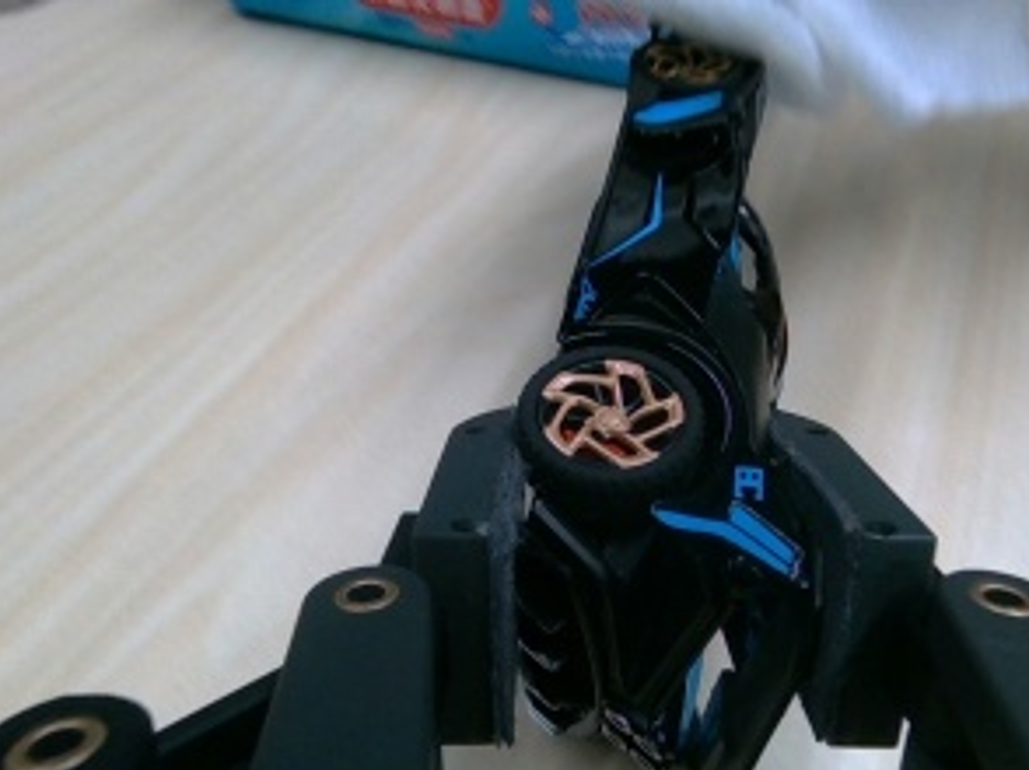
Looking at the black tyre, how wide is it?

19 mm

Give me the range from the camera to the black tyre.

78 mm

